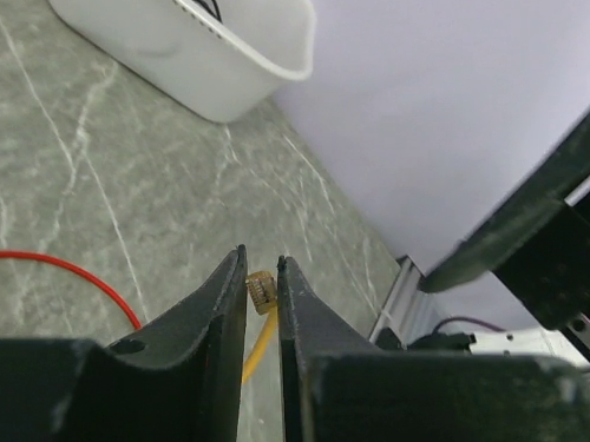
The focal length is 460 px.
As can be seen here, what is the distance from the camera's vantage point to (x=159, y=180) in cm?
53.6

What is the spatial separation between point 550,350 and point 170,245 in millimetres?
423

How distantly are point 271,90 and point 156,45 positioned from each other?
0.152m

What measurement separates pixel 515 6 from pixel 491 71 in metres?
0.088

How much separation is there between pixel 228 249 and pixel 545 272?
395mm

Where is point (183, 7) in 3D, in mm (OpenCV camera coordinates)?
(-117, -225, 475)

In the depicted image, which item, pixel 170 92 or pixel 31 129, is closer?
pixel 31 129

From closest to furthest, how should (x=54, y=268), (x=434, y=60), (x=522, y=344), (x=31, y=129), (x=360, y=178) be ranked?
(x=54, y=268)
(x=31, y=129)
(x=522, y=344)
(x=434, y=60)
(x=360, y=178)

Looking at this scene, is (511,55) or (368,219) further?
(368,219)

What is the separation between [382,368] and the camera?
0.033 metres

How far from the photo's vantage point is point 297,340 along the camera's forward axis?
81 millimetres

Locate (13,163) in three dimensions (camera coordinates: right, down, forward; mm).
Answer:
(-264, -54, 422)

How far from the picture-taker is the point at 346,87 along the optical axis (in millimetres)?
763

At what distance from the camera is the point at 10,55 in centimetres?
47.0

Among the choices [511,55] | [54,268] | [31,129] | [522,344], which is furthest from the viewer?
[511,55]

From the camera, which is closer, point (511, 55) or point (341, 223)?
point (511, 55)

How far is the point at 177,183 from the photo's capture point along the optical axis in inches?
21.84

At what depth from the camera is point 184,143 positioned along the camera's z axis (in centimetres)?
59.3

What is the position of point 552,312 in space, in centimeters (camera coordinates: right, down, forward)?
(12.2, 4.3, 22.1)

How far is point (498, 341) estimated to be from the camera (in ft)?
1.723

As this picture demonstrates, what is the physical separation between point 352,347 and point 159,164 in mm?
507

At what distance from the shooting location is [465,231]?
794 millimetres

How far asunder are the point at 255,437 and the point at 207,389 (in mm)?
446
